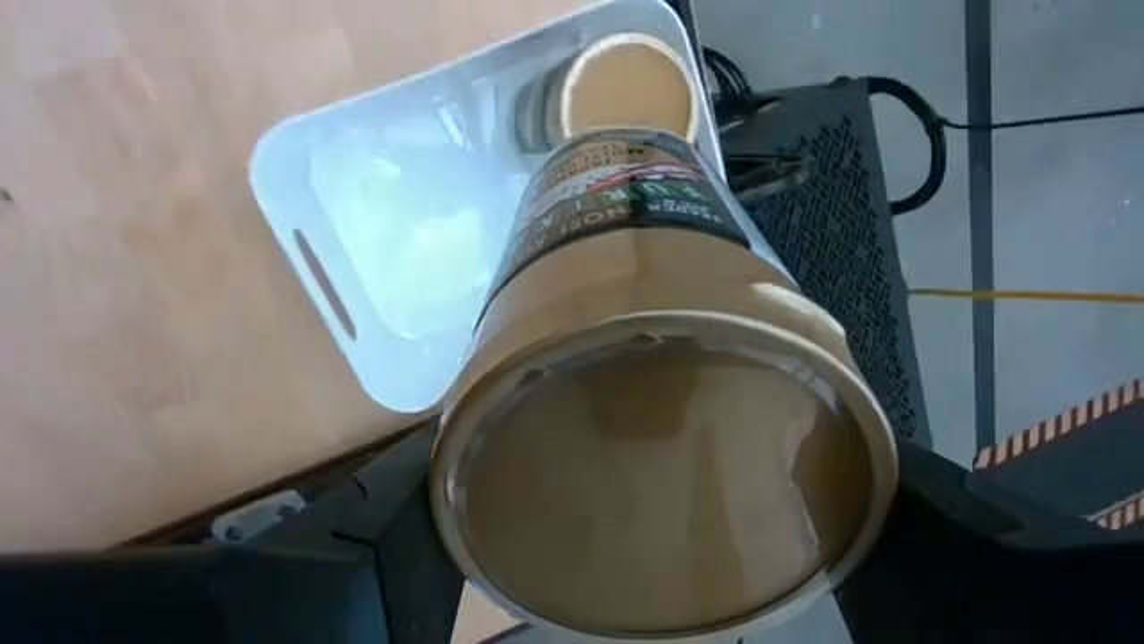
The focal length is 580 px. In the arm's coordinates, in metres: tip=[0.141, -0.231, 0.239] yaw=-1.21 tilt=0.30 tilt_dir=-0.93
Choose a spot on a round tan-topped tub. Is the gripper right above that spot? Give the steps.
Round tan-topped tub: pixel (653, 421)
Going straight down, the gripper lands at: (630, 422)
Error right in the picture ≈ -0.011 m, after correcting for the viewing angle (in raw pixels, the point is right of the landing spot)
Error up in the picture ≈ 0.018 m
Picture right, in the arm's axes = (cos(yaw), sin(yaw)) = (cos(-1.21), sin(-1.21)) = (0.353, -0.936)
Picture up, in the arm's axes = (-sin(yaw), cos(yaw)) = (0.936, 0.353)
Move = error right × picture right + error up × picture up = -0.011 × (0.353, -0.936) + 0.018 × (0.936, 0.353) = (0.013, 0.017) m
Goal = tip + move = (0.141, -0.231) + (0.013, 0.017) = (0.154, -0.214) m
Distance to move = √(0.013² + 0.017²) = 0.021 m
Lined up (within 0.02 m)? 0.021 ≥ 0.02, so no
